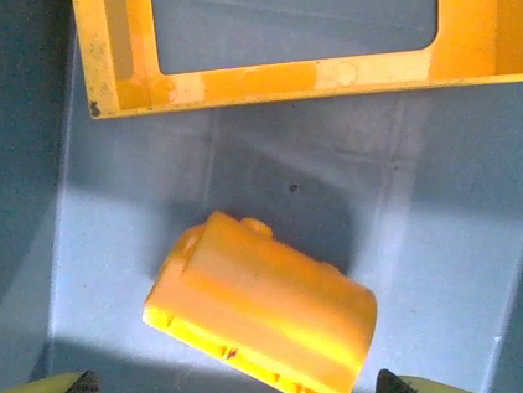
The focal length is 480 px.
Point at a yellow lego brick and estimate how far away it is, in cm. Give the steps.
Pixel: (263, 309)
Edges: (169, 255), (367, 355)
Apparent size = sqrt((367 - 169)^2 + (355 - 255)^2) = 222 px
Physical size: about 5.1 cm
Depth = focal length * physical size / apparent size = 480 * 5.1 / 222 = 11.0 cm
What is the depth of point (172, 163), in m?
0.129
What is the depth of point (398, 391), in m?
0.082
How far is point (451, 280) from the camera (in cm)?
13.1
